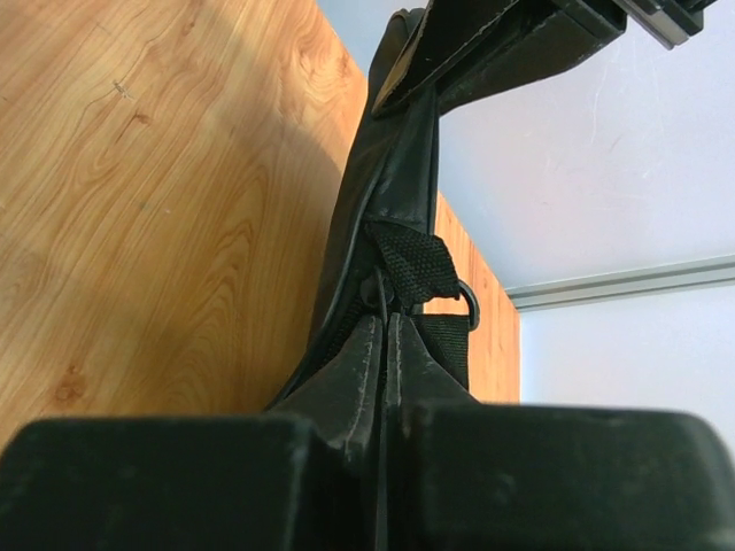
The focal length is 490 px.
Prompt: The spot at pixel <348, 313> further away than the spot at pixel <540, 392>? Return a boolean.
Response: False

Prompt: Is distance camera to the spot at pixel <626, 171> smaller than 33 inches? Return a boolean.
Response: True

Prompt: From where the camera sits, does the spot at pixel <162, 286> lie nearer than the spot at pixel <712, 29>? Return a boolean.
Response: True

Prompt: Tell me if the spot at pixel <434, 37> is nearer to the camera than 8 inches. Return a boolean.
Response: True

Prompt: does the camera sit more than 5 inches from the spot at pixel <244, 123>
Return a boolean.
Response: True

